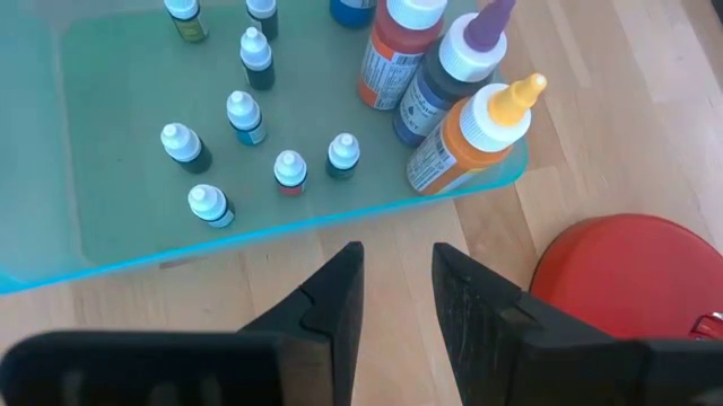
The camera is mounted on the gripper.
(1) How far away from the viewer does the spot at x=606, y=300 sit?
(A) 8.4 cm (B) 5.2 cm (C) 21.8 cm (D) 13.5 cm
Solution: (C) 21.8 cm
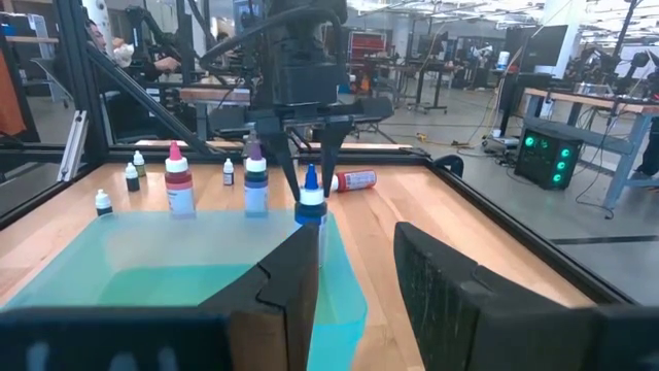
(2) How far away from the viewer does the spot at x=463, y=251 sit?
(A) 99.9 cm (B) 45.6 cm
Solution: (B) 45.6 cm
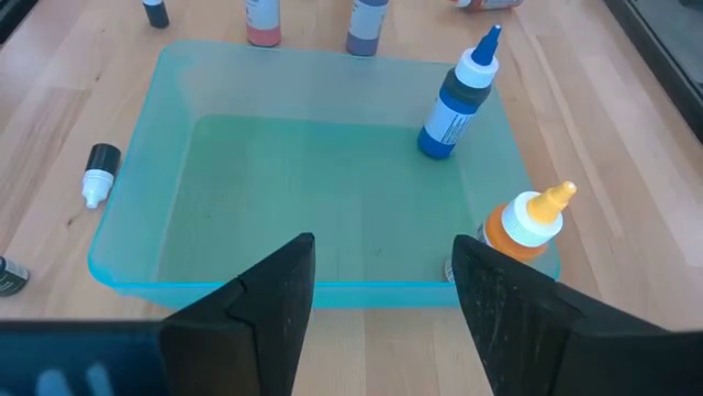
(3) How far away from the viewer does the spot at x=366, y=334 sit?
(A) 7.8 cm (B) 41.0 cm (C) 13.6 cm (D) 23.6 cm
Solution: (D) 23.6 cm
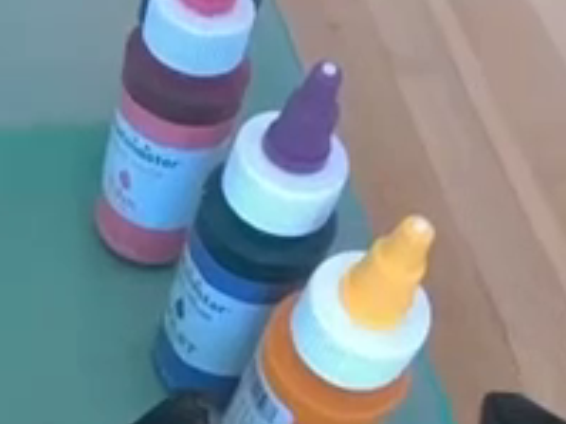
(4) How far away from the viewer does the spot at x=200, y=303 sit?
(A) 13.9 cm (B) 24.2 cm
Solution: (B) 24.2 cm
